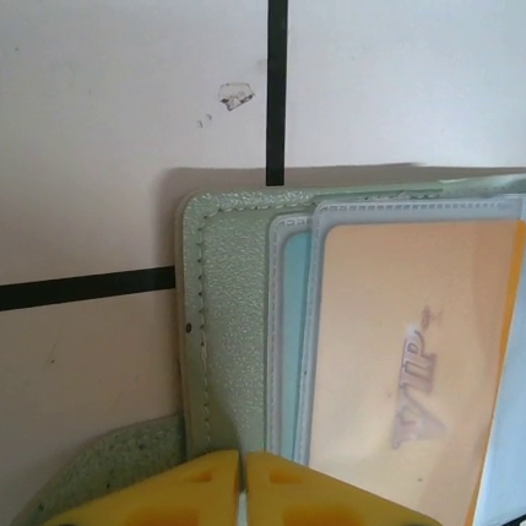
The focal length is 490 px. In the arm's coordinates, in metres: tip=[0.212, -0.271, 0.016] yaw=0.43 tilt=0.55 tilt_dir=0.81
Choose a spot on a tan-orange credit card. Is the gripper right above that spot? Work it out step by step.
Tan-orange credit card: at (416, 305)
Where the gripper would land: (227, 457)
Gap right in the image ≈ 0.043 m
Gap up in the image ≈ 0.027 m
Image right, in the arm's axes = (cos(yaw), sin(yaw)) = (cos(0.43), sin(0.43)) = (0.909, 0.417)
Image up, in the arm's axes = (-sin(yaw), cos(yaw)) = (-0.417, 0.909)
Move = gap right × image right + gap up × image up = 0.043 × (0.909, 0.417) + 0.027 × (-0.417, 0.909) = (0.028, 0.042) m
Goal = tip + move = (0.212, -0.271) + (0.028, 0.042) = (0.240, -0.229) m
Distance to move = √(0.028² + 0.042²) = 0.050 m
Lined up (within 0.02 m)? 0.050 ≥ 0.02, so no
